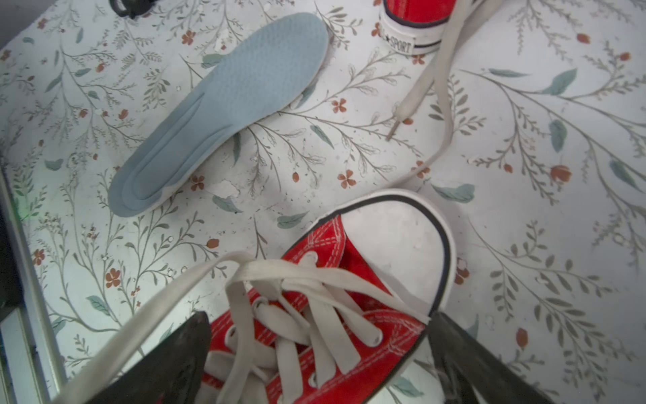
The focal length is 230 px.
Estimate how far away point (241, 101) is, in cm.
20.9
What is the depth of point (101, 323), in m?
0.188
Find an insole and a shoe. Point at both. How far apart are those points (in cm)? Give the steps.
Insole: pixel (267, 70), depth ~ 21.3 cm
Shoe: pixel (368, 253), depth ~ 16.2 cm
Offset across the image ~ 17.1 cm
Depth offset = 21.3 - 16.2 = 5.1 cm
Distance = sqrt(offset across the image**2 + depth offset**2) = sqrt(17.1**2 + 5.1**2) = 17.8 cm
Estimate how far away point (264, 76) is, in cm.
21.2
